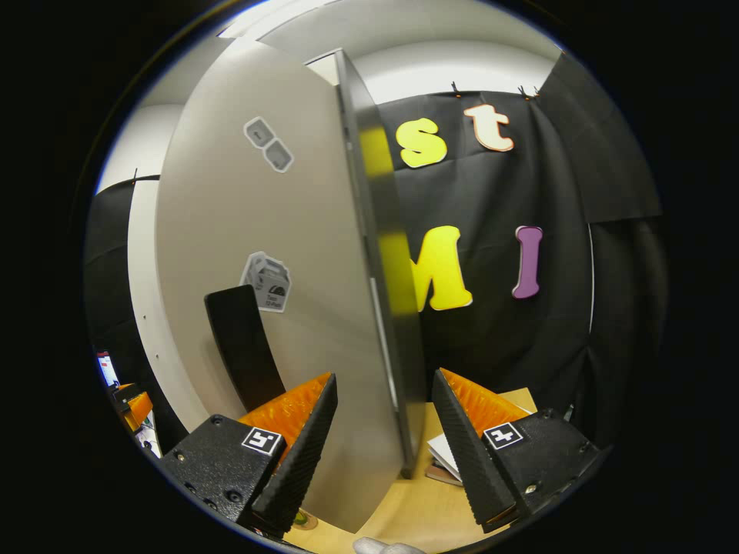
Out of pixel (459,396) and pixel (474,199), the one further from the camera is pixel (474,199).
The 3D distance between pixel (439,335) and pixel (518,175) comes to 0.786 m.
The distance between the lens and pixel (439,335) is 0.817 m.
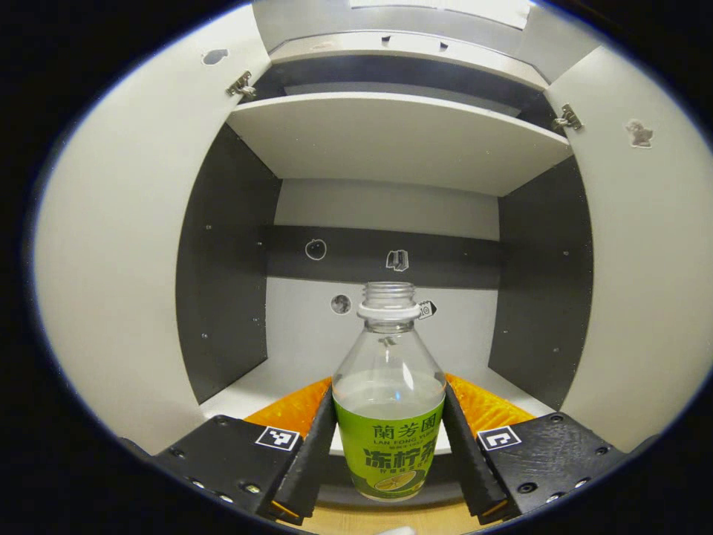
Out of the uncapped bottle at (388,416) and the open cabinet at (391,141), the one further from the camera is the open cabinet.
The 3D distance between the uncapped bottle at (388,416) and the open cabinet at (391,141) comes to 0.353 m.
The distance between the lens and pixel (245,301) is 0.380 m.
